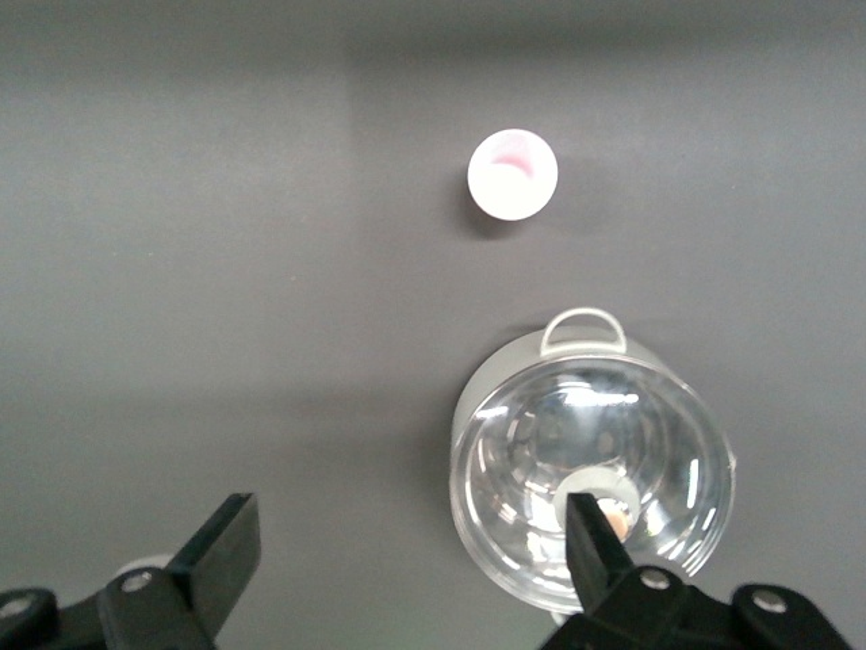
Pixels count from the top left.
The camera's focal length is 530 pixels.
open gripper how much for the pink cup @ (512, 174) in metres?
Answer: 0.085 m.
Camera distance of the pink cup @ (512, 174) in metres?
Answer: 0.524 m.
